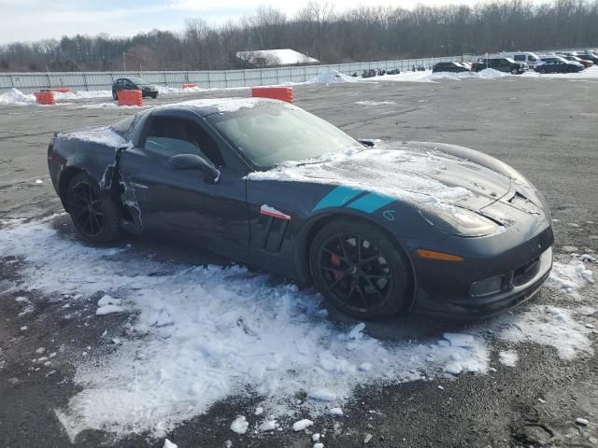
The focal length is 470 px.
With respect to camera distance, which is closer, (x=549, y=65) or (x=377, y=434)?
(x=377, y=434)

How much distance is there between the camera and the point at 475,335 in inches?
112

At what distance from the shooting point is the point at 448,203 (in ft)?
9.64

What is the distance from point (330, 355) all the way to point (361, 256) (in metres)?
0.64

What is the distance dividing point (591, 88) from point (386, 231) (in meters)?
26.0

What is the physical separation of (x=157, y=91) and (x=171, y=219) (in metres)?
27.7

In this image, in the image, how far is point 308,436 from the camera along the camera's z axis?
2172 millimetres

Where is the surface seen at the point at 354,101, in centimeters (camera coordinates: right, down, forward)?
(248, -548, 2106)

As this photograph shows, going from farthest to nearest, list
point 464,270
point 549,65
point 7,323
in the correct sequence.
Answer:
point 549,65, point 7,323, point 464,270

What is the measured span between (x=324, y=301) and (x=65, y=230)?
332cm

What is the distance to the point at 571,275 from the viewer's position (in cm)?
357

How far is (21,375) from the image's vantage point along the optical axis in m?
2.72

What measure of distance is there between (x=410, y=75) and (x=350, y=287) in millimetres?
52511

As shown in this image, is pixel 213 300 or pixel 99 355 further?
pixel 213 300

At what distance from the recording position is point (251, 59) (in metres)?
69.3

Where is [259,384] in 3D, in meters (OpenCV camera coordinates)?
(-0.21, 0.86, 2.53)

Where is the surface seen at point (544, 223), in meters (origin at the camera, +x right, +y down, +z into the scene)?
(1.61, 0.00, 3.10)

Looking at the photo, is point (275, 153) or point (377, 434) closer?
point (377, 434)

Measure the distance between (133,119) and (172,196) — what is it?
127 cm

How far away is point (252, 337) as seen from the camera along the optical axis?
2.94 metres

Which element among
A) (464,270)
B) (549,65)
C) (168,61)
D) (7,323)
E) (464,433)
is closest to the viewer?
(464,433)

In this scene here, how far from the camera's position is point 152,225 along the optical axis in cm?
409

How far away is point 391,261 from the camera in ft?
9.25
